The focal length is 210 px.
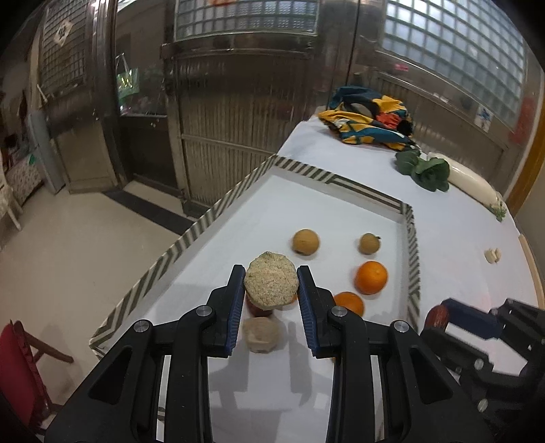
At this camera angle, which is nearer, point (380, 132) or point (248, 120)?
point (380, 132)

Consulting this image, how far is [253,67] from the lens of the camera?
0.625 meters

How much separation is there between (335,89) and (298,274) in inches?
27.66

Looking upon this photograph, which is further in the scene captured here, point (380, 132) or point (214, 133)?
point (214, 133)

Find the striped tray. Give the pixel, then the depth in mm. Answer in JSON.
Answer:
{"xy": [218, 211], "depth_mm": 223}

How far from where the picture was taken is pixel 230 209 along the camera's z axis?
0.244 m

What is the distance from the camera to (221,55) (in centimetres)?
61.9

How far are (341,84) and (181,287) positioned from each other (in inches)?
28.48

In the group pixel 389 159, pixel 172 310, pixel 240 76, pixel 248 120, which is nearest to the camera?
pixel 172 310

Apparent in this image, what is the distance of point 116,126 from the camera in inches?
48.00

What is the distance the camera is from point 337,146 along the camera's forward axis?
45.7 centimetres

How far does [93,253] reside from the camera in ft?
3.386

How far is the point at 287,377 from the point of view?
0.431ft

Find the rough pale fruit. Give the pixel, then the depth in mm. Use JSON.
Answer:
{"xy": [271, 284], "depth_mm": 105}

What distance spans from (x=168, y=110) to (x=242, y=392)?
114.8cm

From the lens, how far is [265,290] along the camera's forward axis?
104mm

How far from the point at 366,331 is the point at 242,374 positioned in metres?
0.117

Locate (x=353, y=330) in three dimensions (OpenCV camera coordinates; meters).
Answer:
(0.031, 0.040, 0.066)

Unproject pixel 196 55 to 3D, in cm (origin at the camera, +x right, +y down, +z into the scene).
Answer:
(-31.0, -71.1, 63.8)
